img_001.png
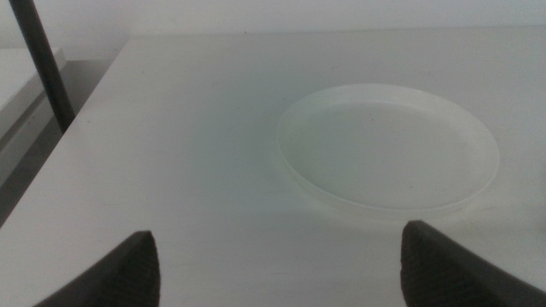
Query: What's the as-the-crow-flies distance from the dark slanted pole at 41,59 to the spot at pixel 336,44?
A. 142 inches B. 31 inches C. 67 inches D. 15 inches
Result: D
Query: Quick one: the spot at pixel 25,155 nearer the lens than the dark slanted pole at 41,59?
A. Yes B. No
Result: B
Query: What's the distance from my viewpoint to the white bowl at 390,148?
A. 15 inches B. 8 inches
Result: A
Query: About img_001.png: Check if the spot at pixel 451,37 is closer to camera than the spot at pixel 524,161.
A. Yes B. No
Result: B
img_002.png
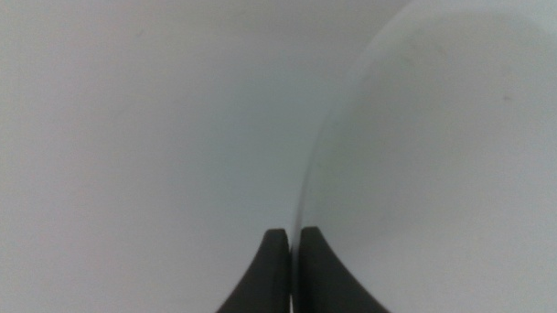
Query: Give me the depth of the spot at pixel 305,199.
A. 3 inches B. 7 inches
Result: B
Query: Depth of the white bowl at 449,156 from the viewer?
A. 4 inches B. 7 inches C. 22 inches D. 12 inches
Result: B
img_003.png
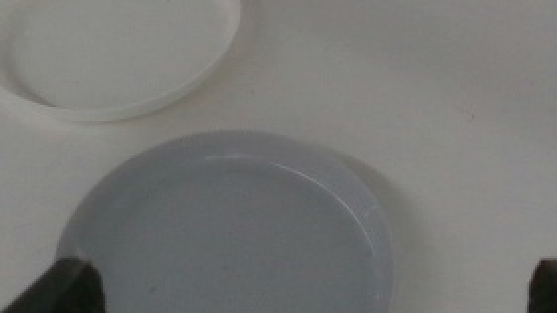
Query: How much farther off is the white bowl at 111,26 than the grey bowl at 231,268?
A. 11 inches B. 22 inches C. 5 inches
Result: C
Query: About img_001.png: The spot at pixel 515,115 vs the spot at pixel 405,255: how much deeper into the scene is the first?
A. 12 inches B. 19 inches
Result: A
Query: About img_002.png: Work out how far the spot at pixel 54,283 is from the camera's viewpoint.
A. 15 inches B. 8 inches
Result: B
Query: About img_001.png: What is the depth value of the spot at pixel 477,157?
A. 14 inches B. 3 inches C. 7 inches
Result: A
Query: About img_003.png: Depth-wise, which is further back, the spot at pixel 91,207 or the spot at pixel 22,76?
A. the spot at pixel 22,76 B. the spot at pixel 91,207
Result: A
